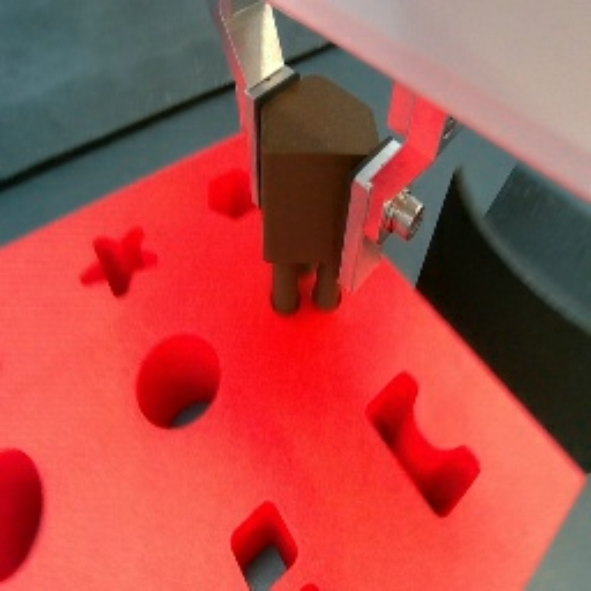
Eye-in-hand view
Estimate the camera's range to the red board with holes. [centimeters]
17.8
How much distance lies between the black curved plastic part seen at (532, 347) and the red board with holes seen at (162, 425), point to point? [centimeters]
19.0
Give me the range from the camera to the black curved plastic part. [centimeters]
18.6
